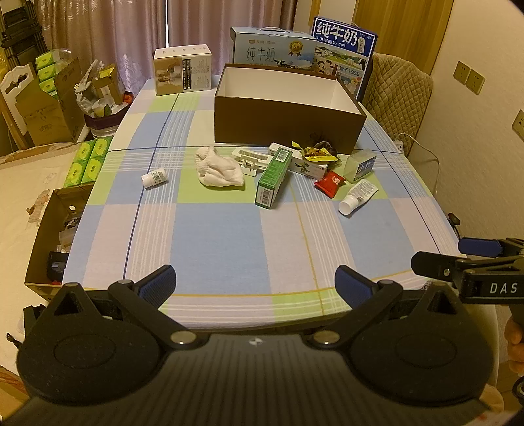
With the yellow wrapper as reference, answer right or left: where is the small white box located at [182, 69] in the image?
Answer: left
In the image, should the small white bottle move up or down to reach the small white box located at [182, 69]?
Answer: up
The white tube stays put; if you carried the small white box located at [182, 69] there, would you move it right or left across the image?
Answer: right
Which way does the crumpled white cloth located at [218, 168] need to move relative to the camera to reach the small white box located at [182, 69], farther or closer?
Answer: farther
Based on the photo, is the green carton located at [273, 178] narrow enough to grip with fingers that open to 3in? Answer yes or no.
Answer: Yes.
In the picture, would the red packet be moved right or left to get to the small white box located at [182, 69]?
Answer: left
